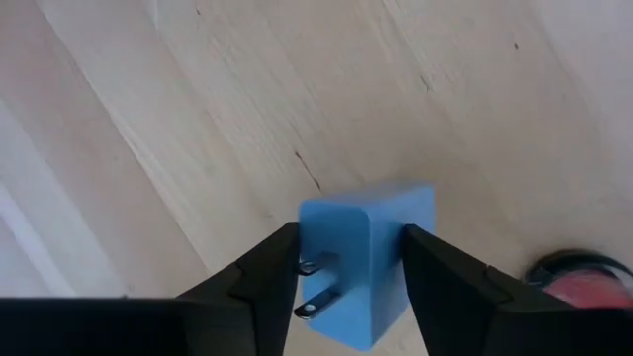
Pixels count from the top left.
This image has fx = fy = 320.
How much distance separates the camera from the blue plug adapter at 366,259?
92 mm.
What's the depth of the point at 487,89 in this frame?
Roughly 128 mm.
camera distance: the point at 294,124 less than the point at 334,286?
no
